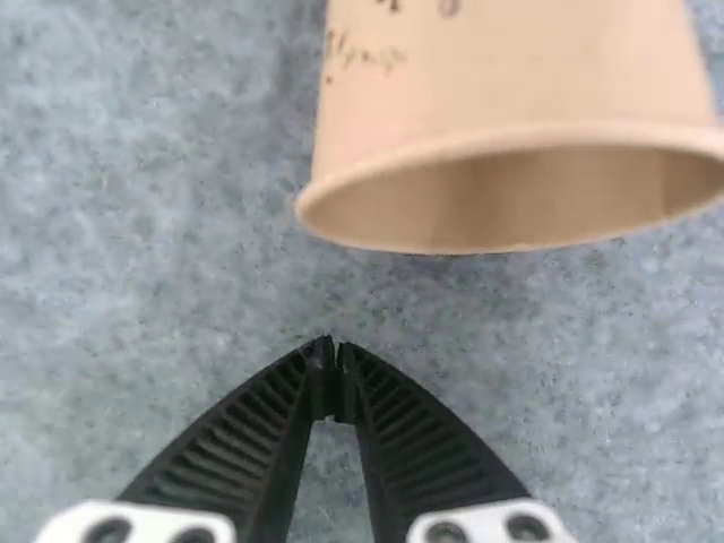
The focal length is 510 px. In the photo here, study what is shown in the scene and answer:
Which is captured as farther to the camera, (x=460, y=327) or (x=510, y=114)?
(x=460, y=327)

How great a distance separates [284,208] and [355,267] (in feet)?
0.076

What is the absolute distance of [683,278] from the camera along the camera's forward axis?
13.8 cm

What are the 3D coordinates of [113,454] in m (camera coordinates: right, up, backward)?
(-0.062, -0.044, -0.123)

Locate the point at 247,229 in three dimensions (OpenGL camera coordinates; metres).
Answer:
(-0.031, 0.011, -0.127)

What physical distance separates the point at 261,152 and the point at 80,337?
62mm

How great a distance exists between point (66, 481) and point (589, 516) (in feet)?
0.429

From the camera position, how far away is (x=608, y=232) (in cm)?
10.7

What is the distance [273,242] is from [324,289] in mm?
17

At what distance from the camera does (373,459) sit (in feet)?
0.293

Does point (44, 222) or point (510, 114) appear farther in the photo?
point (44, 222)

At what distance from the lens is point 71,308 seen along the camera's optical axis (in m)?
0.122

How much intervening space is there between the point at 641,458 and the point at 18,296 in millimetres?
162

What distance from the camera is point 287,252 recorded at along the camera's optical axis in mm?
128

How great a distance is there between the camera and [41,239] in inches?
4.82

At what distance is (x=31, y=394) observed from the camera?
12.1cm

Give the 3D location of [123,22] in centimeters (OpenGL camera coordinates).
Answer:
(-6.2, 6.2, -12.7)

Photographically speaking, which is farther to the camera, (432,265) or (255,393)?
(432,265)

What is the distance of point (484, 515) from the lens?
0.075 metres

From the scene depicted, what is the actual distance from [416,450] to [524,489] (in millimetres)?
19

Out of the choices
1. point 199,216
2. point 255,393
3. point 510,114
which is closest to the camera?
point 510,114

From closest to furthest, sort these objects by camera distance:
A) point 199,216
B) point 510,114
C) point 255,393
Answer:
point 510,114
point 255,393
point 199,216

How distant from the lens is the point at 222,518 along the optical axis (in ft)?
0.249
